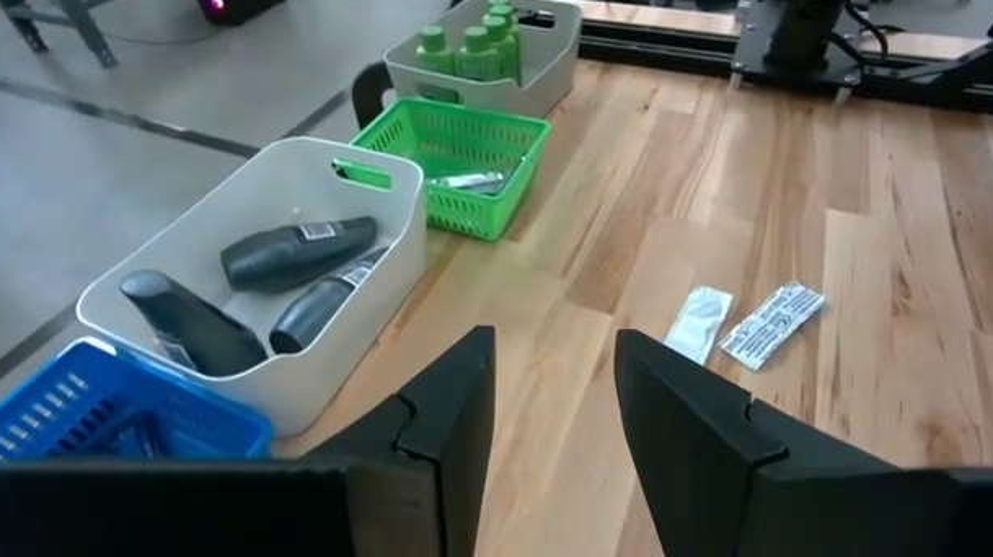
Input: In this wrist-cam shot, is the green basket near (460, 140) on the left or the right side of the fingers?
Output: Left
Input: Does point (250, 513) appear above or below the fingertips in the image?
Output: Below
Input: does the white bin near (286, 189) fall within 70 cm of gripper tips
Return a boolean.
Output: True
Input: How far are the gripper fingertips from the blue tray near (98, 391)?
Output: Roughly 34.1 cm
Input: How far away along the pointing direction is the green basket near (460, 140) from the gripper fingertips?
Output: Roughly 41.0 cm
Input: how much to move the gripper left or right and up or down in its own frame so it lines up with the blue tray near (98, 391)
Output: 26.2 cm to the left; 12.5 cm down
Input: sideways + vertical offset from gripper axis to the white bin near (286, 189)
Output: 18.9 cm to the left; 2.9 cm down
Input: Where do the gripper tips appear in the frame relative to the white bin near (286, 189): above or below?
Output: Below
